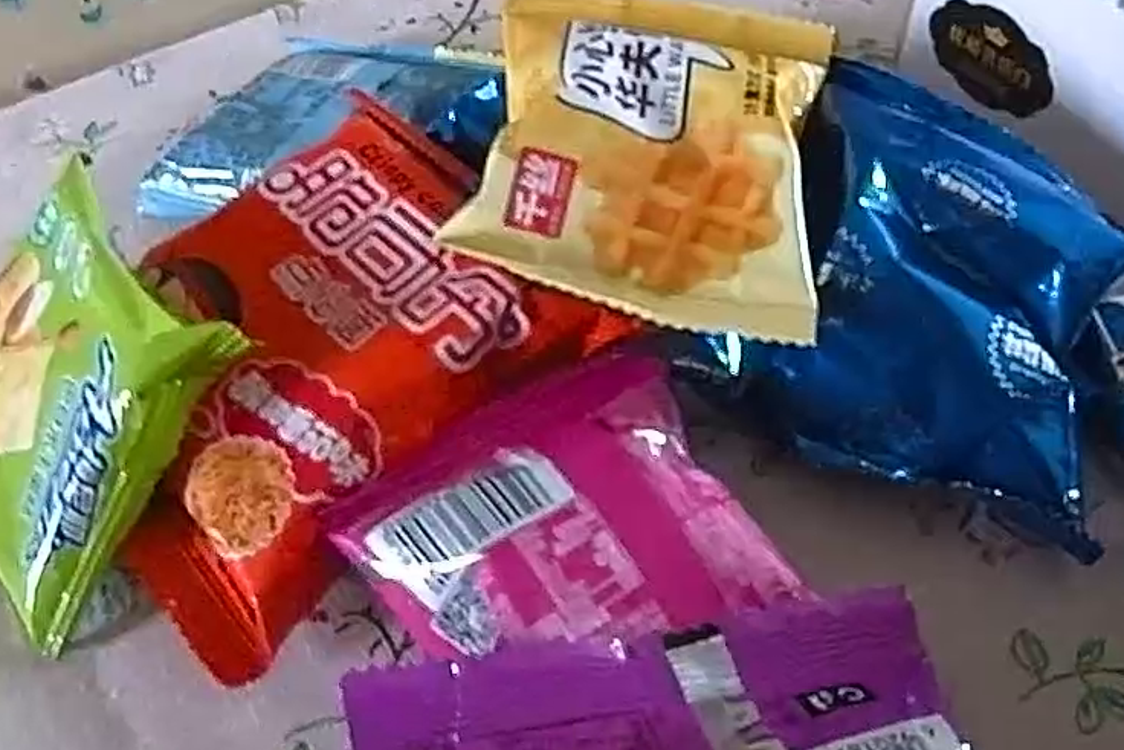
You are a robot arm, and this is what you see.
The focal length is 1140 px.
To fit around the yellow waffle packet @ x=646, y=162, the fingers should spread six centimetres.
